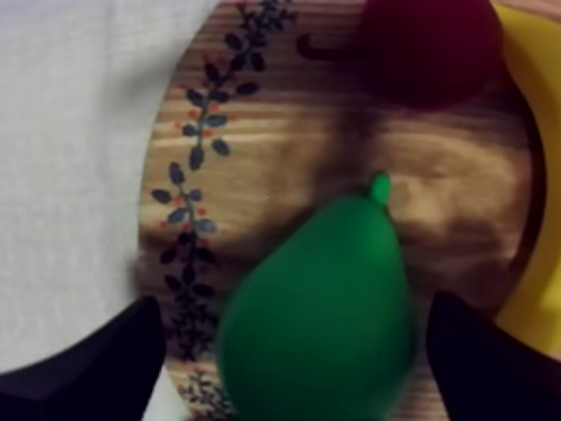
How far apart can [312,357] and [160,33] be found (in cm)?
13.0

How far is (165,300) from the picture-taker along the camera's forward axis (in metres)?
0.16

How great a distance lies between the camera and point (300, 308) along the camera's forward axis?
0.11 m

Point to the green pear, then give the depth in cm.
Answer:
(316, 315), 11.1 cm

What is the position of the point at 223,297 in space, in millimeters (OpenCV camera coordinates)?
(-21, 32, 159)

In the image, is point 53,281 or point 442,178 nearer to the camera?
point 442,178

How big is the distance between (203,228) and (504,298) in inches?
4.72

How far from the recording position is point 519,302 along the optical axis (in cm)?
13.5

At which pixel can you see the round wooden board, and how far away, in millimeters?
(451, 190), 153 millimeters

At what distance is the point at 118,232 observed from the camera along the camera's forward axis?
0.17 metres

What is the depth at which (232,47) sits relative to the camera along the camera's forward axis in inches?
5.82

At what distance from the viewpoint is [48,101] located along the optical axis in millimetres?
165

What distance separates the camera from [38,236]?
0.571 feet

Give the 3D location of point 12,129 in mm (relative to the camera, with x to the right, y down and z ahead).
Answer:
(-123, -37, 169)

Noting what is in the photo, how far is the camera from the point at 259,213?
15.6 cm

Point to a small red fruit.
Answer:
(429, 46)

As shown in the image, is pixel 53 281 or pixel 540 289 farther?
pixel 53 281

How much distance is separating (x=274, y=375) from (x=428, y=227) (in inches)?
3.16

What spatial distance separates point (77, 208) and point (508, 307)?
0.17 m

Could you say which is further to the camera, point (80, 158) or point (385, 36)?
point (80, 158)
